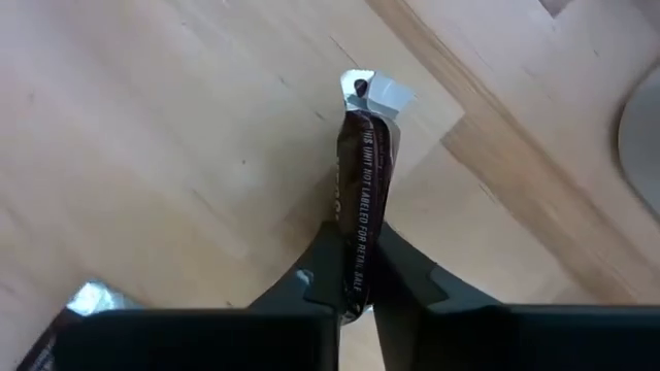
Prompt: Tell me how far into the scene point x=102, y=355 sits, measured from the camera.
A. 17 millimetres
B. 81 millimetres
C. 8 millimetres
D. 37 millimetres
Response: D

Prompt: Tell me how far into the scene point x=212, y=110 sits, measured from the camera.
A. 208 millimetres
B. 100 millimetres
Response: B

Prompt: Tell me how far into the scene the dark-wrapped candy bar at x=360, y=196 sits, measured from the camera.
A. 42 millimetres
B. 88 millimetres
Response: B

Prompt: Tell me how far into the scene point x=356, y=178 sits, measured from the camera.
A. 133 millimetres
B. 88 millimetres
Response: B

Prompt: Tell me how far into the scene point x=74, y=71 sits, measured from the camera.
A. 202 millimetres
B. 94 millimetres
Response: B

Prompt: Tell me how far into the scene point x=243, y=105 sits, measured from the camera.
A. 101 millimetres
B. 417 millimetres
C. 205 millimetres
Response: A

